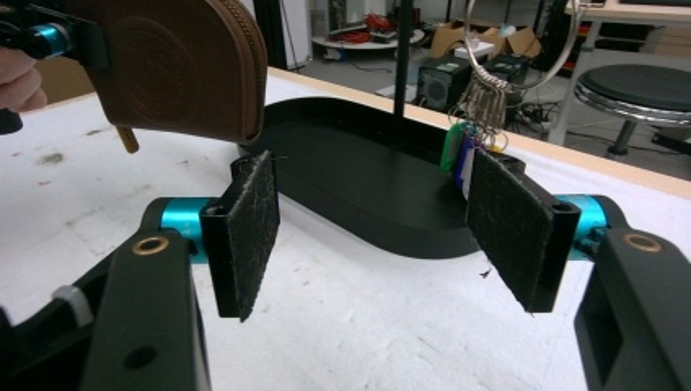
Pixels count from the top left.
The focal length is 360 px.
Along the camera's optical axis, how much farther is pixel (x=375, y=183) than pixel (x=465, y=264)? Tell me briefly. Roughly 3.3 inches.
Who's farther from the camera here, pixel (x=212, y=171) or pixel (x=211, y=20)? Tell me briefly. Pixel (x=212, y=171) is more distant.
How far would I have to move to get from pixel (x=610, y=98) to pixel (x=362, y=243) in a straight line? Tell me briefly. Looks like 34.7 inches.
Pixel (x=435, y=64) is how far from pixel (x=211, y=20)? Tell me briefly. It's about 61.1 inches.
